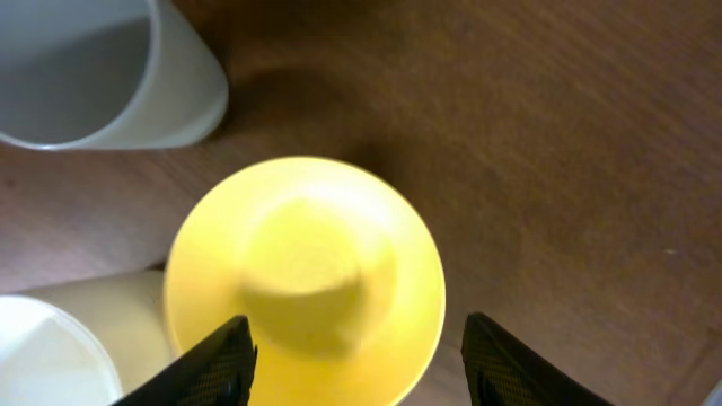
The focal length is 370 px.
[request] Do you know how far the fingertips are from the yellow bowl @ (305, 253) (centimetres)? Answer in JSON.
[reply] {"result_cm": 11}
